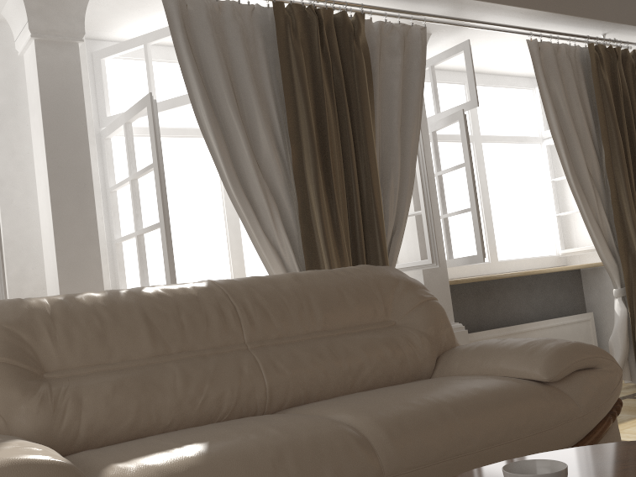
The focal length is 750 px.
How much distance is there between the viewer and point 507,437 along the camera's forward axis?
2.11 m

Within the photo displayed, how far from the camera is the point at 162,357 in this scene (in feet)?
7.25

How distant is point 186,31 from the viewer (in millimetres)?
3331

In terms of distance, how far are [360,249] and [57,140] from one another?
1496 millimetres

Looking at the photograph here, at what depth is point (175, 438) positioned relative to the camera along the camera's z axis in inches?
72.6

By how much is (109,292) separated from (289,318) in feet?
1.97

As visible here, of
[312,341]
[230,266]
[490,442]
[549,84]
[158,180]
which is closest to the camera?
[490,442]

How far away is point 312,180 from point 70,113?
1.14 metres

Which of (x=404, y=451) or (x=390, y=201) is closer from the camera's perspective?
(x=404, y=451)

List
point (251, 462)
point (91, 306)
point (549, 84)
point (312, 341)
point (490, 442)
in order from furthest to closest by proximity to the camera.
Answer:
point (549, 84) → point (312, 341) → point (91, 306) → point (490, 442) → point (251, 462)

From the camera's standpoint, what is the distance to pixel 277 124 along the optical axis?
11.5 ft

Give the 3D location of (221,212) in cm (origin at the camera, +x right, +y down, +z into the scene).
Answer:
(-56, -15, 427)

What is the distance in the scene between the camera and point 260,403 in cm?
229

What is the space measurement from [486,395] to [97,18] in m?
2.68

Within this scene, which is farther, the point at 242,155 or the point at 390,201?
the point at 390,201

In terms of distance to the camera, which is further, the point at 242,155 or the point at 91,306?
the point at 242,155

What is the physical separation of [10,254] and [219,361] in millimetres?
1654

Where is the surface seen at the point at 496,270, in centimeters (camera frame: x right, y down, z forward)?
(128, 23, 544)

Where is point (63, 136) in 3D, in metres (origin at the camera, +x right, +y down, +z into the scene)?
(-1.14, -0.46, 3.28)

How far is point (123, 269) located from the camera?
3800 mm

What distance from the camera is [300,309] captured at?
2547 mm

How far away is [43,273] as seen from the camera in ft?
11.5

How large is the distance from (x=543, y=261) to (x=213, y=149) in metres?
3.30
